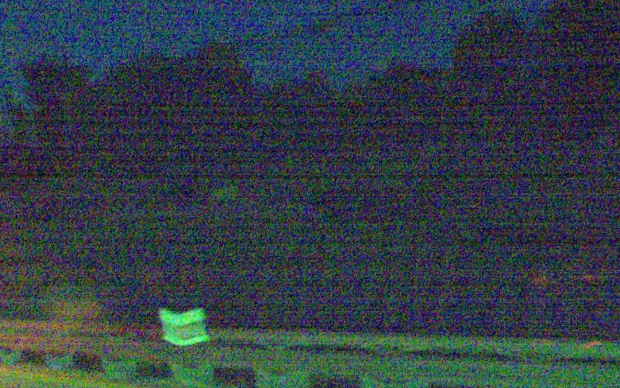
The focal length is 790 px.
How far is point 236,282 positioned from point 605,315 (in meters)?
36.8

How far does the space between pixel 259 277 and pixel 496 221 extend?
2247cm

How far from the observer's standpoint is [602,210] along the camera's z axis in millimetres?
66993

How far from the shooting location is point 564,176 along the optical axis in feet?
237

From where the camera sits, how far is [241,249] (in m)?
77.9

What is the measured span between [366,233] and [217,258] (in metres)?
19.2

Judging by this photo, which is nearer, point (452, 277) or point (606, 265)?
point (606, 265)

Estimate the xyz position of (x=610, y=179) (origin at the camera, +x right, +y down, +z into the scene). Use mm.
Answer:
(26989, -1205, 72032)

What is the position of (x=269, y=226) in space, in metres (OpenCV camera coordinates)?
(-3.84, 3.09, 75.11)

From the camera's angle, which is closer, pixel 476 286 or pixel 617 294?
pixel 617 294

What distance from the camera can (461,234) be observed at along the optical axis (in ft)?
198

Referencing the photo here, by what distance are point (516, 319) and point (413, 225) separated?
37.1ft

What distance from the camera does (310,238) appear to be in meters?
71.1

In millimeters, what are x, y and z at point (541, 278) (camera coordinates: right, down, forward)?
(16346, 5849, 55718)

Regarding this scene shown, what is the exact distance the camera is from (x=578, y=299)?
54159 millimetres

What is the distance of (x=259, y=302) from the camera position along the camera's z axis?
2896 inches

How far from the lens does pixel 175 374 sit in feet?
46.7

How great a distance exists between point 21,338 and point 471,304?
47190 mm

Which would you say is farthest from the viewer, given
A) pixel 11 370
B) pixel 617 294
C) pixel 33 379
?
pixel 617 294

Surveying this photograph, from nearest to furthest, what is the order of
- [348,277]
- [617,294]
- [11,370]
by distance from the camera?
[11,370] → [617,294] → [348,277]

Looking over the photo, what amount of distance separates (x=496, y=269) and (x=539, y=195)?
1493cm

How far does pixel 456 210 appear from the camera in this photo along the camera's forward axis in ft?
237
